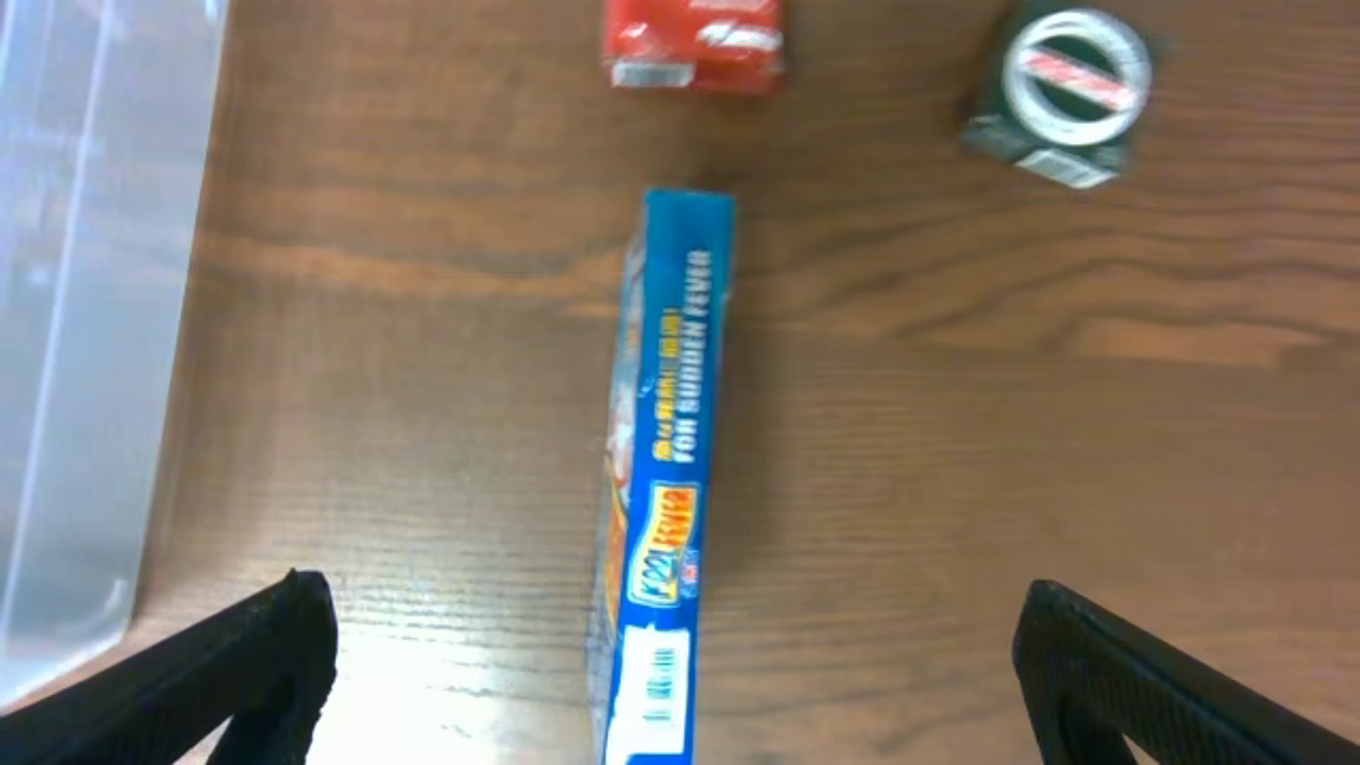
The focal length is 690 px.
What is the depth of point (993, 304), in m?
0.305
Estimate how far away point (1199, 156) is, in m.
0.313
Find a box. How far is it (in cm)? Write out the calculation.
Pixel: (1065, 88)
Endpoints: (989, 65), (1137, 117)
Size in the image = √((1137 - 989)² + (117 - 65)²) = 157 px
Actual size ≈ 6.5 cm
Depth = focal length × actual size / size in the image = 690 × 6.5 / 157 = 28.6 cm
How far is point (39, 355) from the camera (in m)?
0.215
